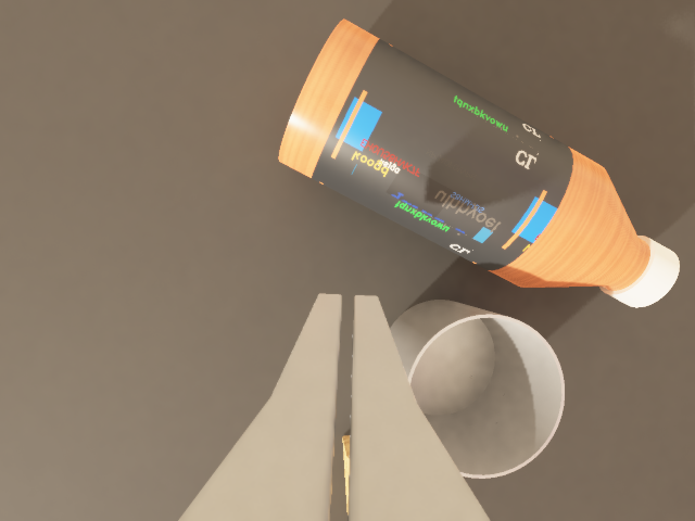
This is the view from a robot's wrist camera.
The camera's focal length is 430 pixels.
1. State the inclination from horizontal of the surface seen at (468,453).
89°.
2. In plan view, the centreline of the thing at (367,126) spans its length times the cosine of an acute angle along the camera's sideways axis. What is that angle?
27°.
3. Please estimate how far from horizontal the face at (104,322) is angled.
0°.
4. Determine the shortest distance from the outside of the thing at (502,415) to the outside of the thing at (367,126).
0.016 m.
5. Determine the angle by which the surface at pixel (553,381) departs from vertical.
1°.
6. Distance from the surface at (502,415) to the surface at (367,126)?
0.140 m.
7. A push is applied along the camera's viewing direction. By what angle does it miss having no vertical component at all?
84°.
